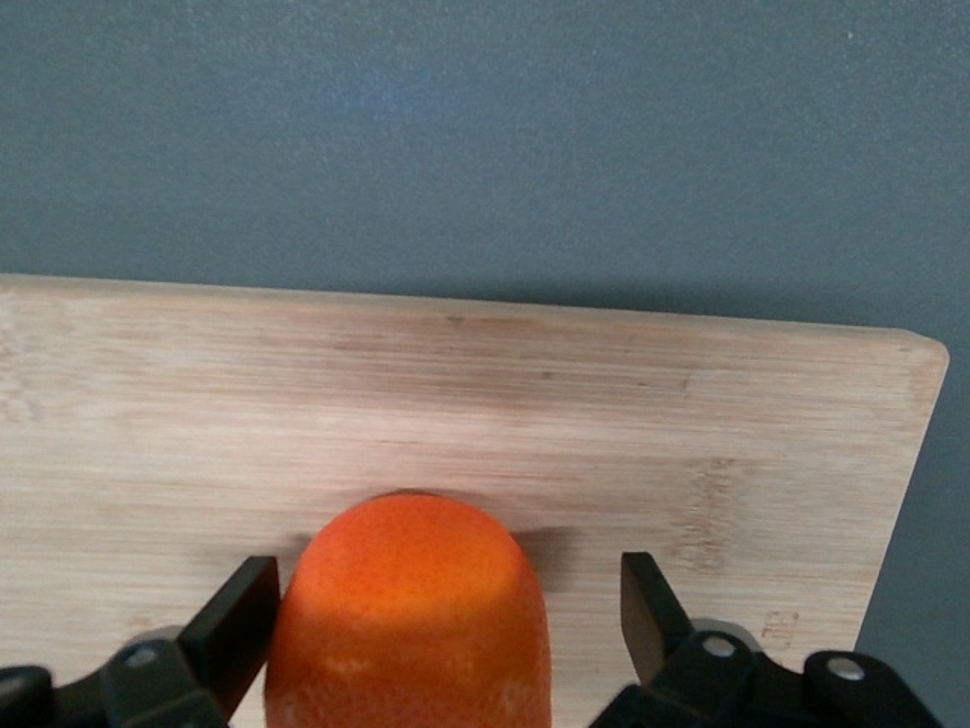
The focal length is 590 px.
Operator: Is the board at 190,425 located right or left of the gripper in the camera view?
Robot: left
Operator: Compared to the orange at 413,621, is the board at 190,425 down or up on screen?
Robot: up
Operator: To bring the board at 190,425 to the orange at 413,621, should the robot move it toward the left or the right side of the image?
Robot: right
